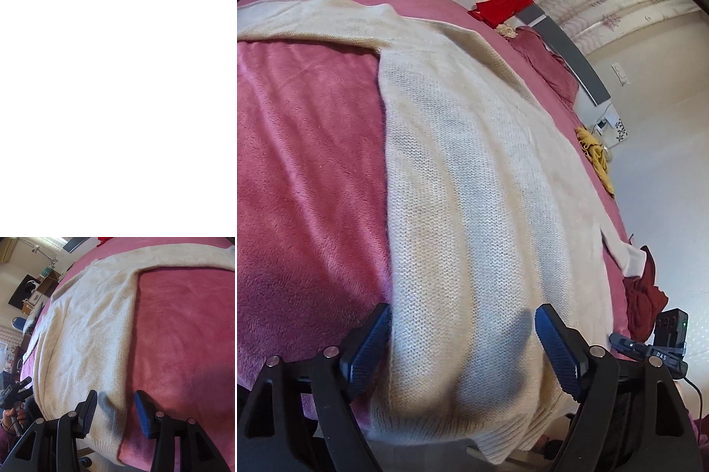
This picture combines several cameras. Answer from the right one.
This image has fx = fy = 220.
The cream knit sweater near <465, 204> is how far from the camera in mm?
136 millimeters

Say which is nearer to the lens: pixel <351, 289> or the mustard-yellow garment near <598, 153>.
pixel <351, 289>

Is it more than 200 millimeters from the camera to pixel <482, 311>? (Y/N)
N

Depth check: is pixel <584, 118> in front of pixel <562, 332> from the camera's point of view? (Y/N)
N

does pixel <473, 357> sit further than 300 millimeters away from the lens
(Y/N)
N

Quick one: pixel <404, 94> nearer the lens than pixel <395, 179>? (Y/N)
N

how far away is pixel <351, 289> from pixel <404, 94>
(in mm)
146 millimeters

